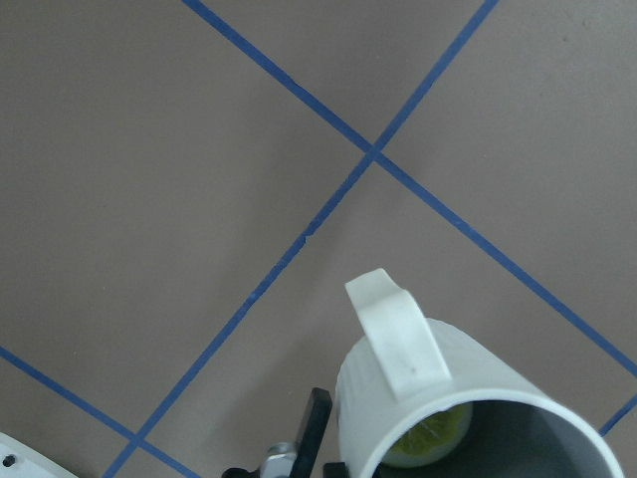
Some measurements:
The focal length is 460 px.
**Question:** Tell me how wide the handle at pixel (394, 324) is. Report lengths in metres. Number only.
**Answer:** 0.020

